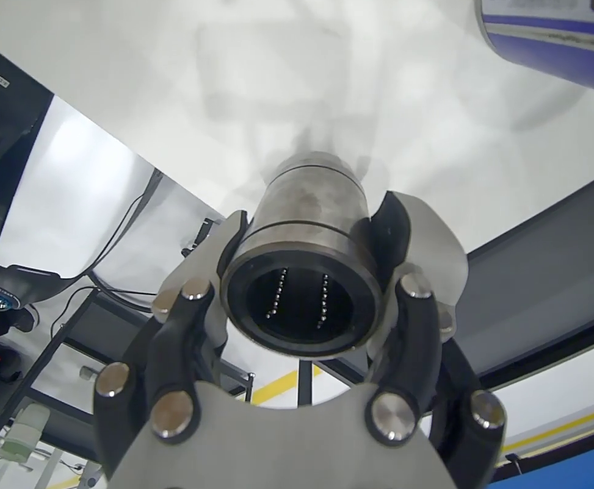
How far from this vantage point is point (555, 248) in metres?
0.43

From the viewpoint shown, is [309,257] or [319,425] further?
[309,257]

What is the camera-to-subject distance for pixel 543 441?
1.88 metres

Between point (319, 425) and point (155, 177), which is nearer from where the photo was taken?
point (319, 425)

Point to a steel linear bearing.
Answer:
[304,269]

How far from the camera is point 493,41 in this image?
0.11 metres

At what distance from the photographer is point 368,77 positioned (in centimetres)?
12.4

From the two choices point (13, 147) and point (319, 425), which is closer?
point (319, 425)

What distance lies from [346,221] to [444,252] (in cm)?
3.3

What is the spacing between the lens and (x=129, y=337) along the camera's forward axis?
116.5cm

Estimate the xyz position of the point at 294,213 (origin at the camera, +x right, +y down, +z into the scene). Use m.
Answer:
(-0.002, -0.010, 0.095)

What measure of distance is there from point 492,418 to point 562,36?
99 mm

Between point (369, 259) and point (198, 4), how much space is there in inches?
4.82

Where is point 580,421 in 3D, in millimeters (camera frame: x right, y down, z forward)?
(1744, 1103, 1768)

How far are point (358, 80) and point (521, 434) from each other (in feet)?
8.38

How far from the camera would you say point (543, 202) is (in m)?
0.16

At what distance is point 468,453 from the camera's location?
6.6cm

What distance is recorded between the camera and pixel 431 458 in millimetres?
57
